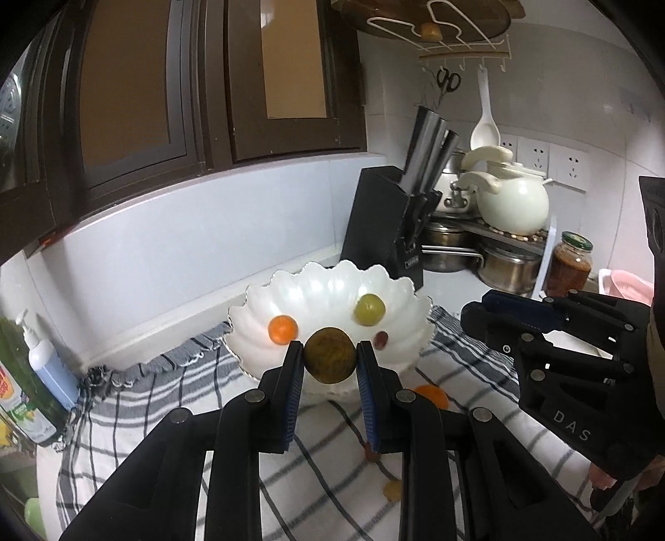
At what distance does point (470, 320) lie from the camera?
0.141 meters

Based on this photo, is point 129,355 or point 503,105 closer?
point 129,355

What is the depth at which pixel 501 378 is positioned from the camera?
274 millimetres

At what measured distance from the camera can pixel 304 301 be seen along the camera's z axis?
17.24 inches

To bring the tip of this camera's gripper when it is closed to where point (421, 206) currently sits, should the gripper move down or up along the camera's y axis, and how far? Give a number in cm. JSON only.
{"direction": "up", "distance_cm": 14.7}

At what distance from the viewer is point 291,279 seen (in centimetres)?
44.0

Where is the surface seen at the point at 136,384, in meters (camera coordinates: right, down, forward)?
(-0.301, 0.158, 0.291)

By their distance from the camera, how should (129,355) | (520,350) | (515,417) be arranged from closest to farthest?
(520,350) < (515,417) < (129,355)

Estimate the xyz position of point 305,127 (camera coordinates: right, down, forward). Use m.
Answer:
(-0.052, -0.334, 0.479)

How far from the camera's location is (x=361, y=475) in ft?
0.659

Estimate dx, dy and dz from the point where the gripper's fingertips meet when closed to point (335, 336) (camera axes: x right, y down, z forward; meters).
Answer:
(0.003, -0.010, -0.016)

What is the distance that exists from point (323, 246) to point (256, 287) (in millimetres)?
196

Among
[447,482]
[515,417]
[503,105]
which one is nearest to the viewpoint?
[447,482]

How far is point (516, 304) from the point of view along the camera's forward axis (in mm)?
127

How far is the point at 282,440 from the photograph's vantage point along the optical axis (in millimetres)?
66

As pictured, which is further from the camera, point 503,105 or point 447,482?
point 503,105

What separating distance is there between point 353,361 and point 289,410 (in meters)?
0.043

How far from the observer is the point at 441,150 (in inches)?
12.97

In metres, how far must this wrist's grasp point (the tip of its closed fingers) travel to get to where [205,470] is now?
0.152

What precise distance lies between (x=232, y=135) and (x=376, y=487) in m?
0.562

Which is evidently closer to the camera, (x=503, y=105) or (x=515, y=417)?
(x=515, y=417)

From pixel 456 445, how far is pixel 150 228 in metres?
0.418

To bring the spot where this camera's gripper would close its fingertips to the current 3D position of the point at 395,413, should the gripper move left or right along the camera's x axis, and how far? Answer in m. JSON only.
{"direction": "right", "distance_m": 0.022}

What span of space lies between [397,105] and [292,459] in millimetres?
729

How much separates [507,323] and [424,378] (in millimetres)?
218

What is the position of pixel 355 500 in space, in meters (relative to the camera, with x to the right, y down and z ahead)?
(0.025, 0.205, 0.177)

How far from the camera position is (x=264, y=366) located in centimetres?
31.7
